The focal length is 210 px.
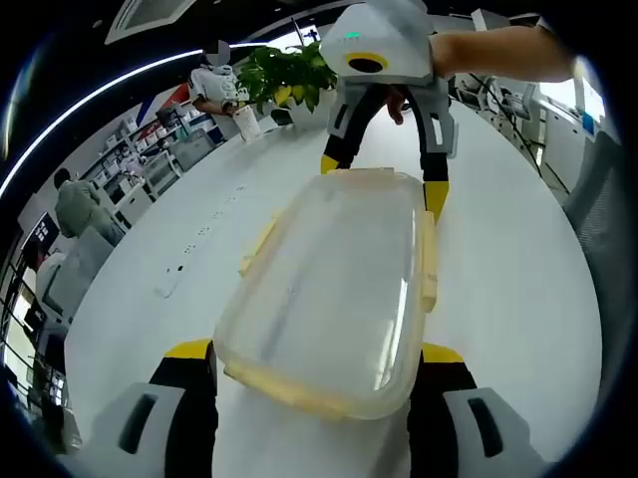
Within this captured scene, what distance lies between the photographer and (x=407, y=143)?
1.180 ft

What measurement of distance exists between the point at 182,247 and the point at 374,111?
0.362 meters

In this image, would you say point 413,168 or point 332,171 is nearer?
point 332,171

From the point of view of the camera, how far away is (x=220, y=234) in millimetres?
314

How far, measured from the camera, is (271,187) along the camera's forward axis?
0.370 meters

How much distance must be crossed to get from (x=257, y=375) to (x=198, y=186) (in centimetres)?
61.9

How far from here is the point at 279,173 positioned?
1.328 ft

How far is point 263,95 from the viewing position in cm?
48.4

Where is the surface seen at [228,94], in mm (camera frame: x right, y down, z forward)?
(-581, -1041, 1064)

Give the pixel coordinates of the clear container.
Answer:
(334, 284)

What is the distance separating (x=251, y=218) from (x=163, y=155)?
2816 mm

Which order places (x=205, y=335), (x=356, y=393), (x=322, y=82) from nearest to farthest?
(x=356, y=393) → (x=205, y=335) → (x=322, y=82)

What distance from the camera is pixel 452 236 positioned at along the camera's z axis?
18.8cm

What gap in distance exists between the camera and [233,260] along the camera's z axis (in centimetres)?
25.9

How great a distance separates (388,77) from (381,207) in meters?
0.103

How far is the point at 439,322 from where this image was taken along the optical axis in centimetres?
13.8

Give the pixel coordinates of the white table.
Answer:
(508,299)

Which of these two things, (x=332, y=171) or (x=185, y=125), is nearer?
(x=332, y=171)

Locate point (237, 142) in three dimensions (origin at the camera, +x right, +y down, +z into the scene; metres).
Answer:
(-0.349, -0.476, 0.833)
